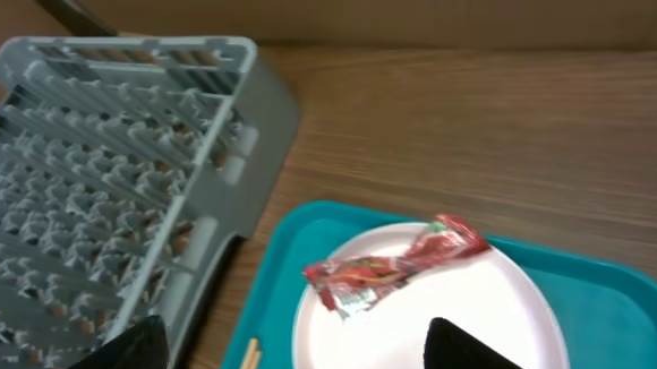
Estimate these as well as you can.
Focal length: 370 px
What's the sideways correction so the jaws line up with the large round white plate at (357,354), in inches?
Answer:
1.9 inches to the right
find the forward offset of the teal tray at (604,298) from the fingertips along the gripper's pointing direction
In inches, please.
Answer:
5.1 inches
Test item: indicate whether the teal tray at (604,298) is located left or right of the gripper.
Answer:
Right
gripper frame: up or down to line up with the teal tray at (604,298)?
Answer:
Down
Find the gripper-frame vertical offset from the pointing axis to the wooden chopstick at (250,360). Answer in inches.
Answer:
7.4 inches down
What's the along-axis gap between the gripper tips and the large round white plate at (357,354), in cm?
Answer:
14.3 centimetres
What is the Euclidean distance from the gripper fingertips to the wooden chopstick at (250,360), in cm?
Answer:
25.2 centimetres
